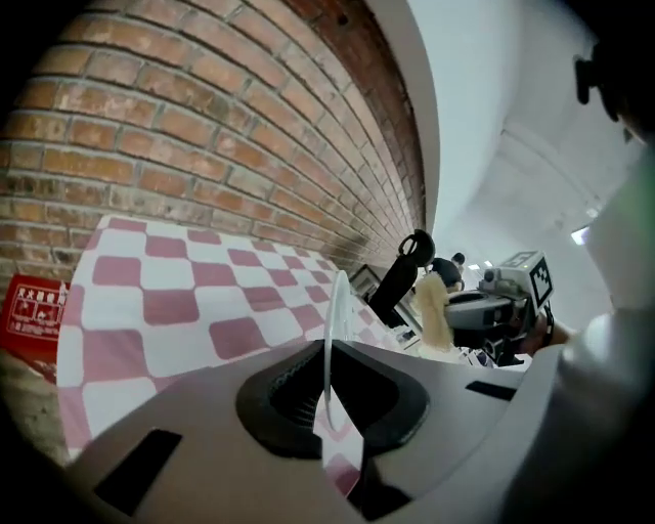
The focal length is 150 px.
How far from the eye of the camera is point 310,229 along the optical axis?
591mm

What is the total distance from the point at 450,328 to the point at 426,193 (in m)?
1.056

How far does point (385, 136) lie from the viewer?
44.5 centimetres

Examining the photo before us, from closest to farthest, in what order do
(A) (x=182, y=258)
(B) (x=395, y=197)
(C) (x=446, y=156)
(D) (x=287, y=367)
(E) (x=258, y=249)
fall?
(D) (x=287, y=367)
(A) (x=182, y=258)
(E) (x=258, y=249)
(C) (x=446, y=156)
(B) (x=395, y=197)

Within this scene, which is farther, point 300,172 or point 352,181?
point 352,181

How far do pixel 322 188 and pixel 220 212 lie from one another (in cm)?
31.5

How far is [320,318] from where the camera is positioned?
0.386 m

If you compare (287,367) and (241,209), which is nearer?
(287,367)

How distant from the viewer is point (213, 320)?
0.674 feet

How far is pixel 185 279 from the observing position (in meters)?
0.216

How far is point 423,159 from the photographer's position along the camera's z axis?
58.8cm

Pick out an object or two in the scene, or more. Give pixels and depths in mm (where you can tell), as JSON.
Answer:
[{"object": "red box", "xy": [31, 306]}, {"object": "black stand", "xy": [404, 271], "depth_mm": 641}, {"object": "plate", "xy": [331, 329]}]

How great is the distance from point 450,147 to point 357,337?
84.8 cm

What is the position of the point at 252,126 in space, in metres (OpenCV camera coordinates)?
(-0.153, -0.286, 0.242)

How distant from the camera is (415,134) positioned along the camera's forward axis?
50.1 cm

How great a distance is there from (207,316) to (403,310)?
1239mm

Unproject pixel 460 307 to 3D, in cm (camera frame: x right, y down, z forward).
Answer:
(15.8, 5.2, 14.6)

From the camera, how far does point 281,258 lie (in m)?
0.485
